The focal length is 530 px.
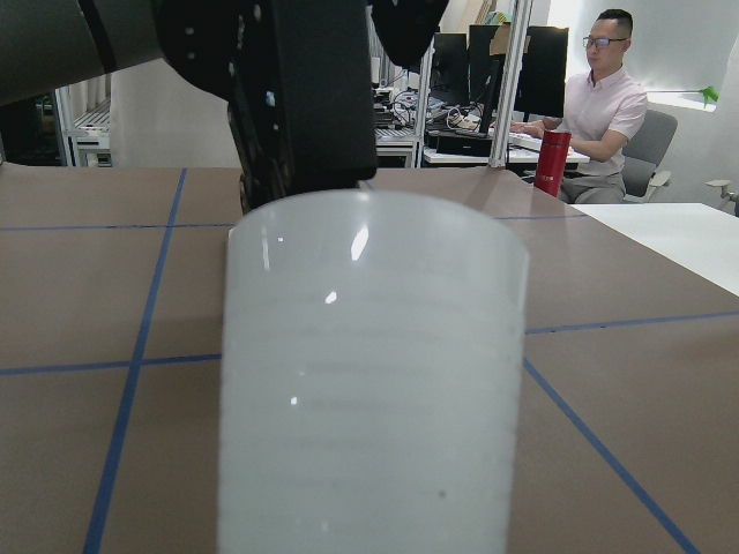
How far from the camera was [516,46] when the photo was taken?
4.168 ft

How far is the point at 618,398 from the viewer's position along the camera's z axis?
0.524 meters

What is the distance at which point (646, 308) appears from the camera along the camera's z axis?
27.91 inches

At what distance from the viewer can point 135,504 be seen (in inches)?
14.85

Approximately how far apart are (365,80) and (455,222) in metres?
0.067

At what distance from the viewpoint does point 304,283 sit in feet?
0.421

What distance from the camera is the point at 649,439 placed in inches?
18.64

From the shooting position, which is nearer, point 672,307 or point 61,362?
point 61,362

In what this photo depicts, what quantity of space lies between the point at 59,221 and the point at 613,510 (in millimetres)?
880

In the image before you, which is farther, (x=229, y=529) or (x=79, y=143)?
(x=79, y=143)

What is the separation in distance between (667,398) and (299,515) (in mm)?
516

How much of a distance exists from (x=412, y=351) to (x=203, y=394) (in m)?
0.415

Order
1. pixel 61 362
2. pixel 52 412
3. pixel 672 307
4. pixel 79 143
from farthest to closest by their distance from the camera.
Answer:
1. pixel 79 143
2. pixel 672 307
3. pixel 61 362
4. pixel 52 412

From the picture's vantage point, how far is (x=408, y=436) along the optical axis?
123mm

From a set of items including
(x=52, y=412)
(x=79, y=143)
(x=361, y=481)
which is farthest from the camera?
(x=79, y=143)

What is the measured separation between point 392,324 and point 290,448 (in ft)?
0.123

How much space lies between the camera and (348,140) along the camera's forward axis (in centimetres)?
17.6

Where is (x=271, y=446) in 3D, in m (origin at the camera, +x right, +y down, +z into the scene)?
(-0.024, 0.041, 0.128)

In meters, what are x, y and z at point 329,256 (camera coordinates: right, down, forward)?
(-0.010, -0.004, 0.127)

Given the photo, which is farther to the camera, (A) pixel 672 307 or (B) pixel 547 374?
(A) pixel 672 307

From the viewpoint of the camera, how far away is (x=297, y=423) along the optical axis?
0.410 feet

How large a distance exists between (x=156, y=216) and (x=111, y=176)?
0.957ft

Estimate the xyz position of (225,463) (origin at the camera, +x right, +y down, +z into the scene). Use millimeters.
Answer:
(-38, 50, 142)
